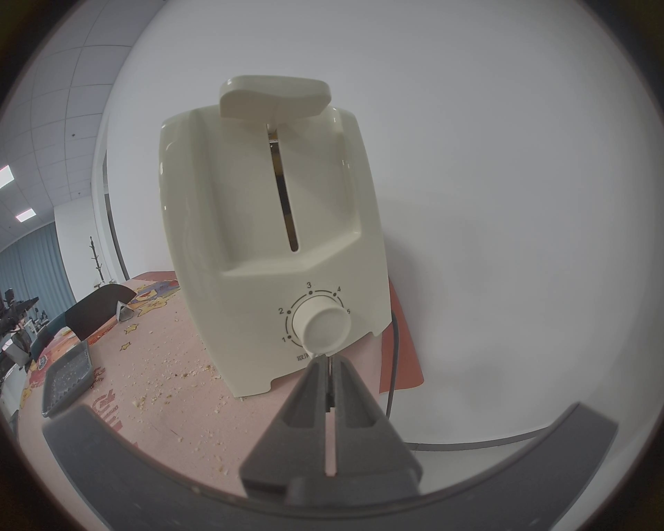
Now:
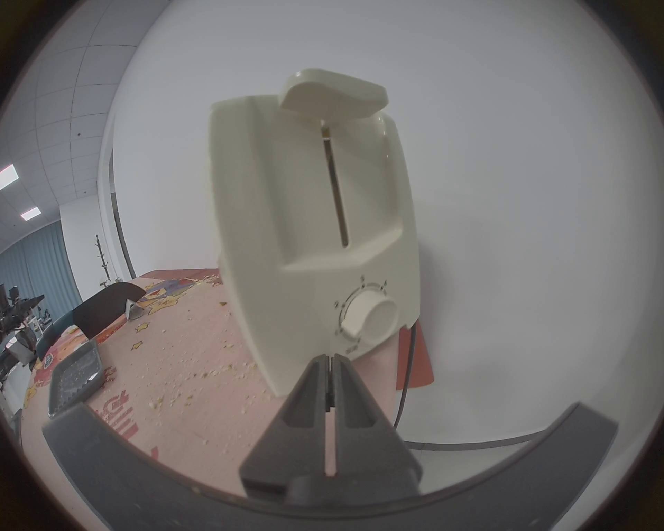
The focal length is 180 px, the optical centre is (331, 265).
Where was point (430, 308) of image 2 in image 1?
[416, 309]
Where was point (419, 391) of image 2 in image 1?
[407, 393]
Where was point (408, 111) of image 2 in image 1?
[392, 111]
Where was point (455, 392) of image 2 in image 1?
[445, 393]
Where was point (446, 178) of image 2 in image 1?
[431, 178]
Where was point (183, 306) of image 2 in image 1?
[170, 308]
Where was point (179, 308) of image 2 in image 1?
[167, 310]
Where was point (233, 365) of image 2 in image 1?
[212, 366]
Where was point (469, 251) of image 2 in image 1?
[455, 252]
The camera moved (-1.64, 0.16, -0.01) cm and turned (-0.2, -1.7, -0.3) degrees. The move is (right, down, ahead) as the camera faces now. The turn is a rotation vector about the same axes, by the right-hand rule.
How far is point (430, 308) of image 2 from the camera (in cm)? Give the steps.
Same point in image 1: (416, 309)
Lens distortion: too large to triangulate
Depth by eye ≈ 27.9 cm
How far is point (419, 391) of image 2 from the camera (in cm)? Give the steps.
Same point in image 1: (407, 393)
Lens distortion: too large to triangulate
Depth by eye ≈ 33.8 cm
